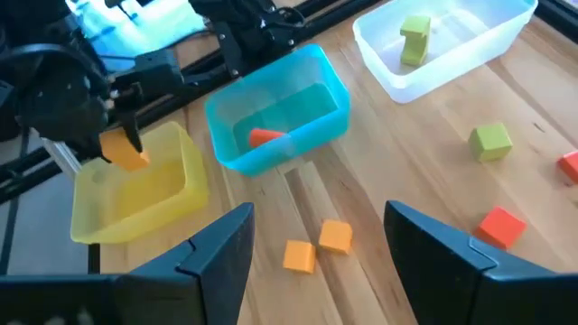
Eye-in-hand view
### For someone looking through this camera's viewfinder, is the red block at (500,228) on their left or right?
right

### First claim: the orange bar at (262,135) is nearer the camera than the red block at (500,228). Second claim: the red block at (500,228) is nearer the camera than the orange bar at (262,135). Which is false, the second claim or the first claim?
the first claim

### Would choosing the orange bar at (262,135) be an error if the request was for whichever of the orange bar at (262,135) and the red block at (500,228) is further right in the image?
yes

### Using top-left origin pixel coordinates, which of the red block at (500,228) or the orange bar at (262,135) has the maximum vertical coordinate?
the red block

